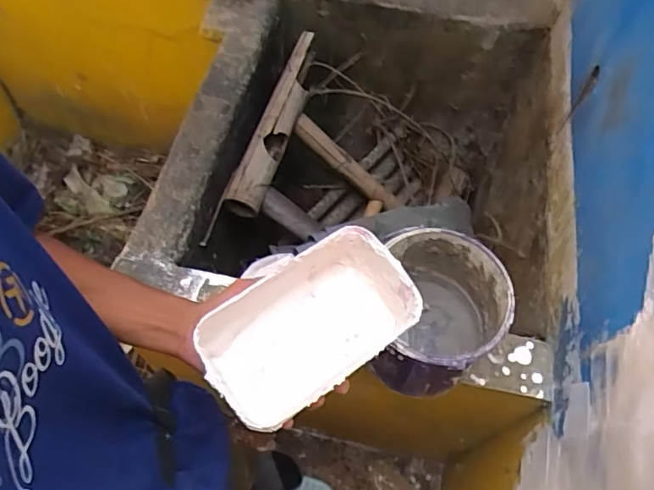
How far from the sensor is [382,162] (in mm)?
1520

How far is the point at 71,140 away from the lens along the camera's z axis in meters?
1.967

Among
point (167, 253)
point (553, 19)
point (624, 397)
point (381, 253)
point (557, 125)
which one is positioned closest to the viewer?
point (381, 253)

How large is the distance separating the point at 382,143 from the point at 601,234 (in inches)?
31.36

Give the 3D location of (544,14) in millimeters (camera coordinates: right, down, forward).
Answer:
(471, -498, 1170)

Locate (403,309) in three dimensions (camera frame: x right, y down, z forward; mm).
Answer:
(72, 61, 512)

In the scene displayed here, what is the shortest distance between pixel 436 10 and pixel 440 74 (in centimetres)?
18.8

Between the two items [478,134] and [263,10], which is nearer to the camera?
[263,10]

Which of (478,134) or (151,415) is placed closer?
(151,415)

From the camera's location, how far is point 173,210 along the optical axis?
963 mm

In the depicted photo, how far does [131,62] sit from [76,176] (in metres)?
0.518

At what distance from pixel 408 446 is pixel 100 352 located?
1.102 m

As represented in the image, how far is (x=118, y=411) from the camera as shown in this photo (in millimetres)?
472

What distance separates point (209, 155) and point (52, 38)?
0.913 m

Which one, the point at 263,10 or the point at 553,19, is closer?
the point at 553,19

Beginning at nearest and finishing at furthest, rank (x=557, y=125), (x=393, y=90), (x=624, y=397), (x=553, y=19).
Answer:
1. (x=624, y=397)
2. (x=557, y=125)
3. (x=553, y=19)
4. (x=393, y=90)

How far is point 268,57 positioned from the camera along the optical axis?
132.2cm

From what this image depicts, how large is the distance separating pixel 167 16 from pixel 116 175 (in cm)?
68.3

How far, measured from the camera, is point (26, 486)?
305 millimetres

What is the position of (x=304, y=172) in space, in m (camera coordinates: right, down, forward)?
(-0.064, -0.204, 1.509)

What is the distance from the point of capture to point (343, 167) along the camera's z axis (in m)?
1.376

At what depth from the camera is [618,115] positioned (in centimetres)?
78.8

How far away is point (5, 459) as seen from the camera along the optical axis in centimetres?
29.4
